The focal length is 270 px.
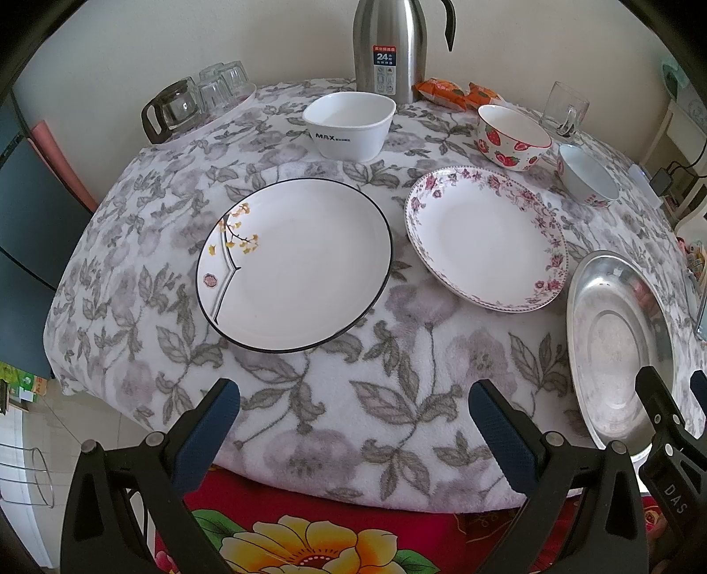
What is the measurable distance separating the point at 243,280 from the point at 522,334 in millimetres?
270

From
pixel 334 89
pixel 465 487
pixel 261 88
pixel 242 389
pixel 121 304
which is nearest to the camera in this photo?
pixel 465 487

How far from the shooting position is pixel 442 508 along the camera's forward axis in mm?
160

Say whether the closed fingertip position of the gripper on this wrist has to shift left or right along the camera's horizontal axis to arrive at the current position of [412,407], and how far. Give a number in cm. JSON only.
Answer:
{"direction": "right", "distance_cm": 4.7}

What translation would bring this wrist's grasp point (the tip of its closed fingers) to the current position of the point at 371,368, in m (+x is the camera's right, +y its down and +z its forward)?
(0.016, 0.017, 0.081)

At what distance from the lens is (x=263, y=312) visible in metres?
0.23

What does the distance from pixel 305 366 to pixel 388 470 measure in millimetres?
107

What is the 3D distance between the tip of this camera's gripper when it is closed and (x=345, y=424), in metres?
0.09

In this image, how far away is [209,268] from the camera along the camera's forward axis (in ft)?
0.78

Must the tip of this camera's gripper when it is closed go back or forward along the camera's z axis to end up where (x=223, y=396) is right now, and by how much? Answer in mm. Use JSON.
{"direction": "back", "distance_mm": 42}

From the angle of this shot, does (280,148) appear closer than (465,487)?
No

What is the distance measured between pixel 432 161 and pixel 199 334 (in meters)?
0.34

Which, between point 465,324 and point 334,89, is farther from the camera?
point 334,89

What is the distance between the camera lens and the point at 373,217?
0.791 feet

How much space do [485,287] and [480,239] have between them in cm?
5.7

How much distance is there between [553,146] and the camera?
0.33 meters

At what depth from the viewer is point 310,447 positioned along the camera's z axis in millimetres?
189

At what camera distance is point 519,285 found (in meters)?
0.23

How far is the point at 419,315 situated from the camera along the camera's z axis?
22.7 cm

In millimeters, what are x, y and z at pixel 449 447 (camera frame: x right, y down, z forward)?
(76, 113, 181)

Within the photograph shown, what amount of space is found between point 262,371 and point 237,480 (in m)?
0.10

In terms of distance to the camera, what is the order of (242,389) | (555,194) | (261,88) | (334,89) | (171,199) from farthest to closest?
(261,88)
(334,89)
(171,199)
(555,194)
(242,389)

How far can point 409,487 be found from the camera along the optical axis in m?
0.17

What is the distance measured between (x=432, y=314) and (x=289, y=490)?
190mm

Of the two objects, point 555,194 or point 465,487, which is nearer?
point 465,487

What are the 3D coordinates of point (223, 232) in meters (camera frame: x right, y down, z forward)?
(-0.134, -0.075, 0.253)

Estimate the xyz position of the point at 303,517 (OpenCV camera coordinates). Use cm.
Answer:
(-3.6, 15.8, 15.2)
